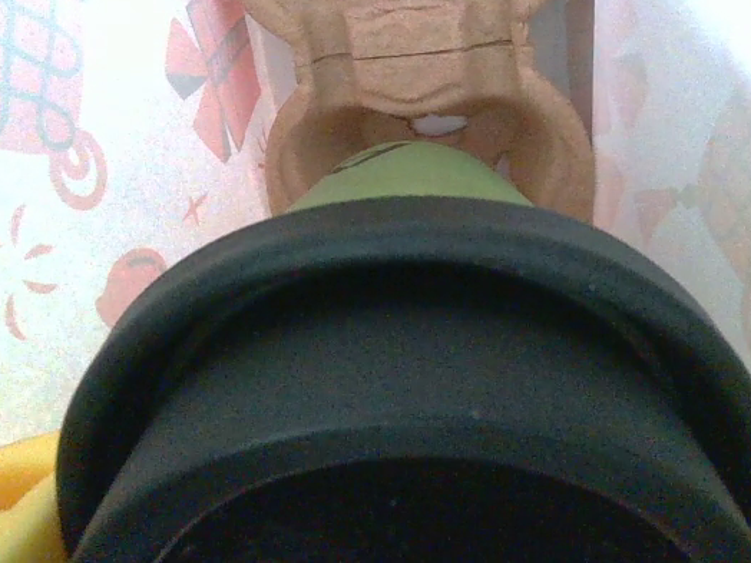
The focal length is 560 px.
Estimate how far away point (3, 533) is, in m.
0.06
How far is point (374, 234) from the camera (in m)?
0.05
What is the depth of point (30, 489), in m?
0.07
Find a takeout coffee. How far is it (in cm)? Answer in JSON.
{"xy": [413, 350], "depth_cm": 4.9}
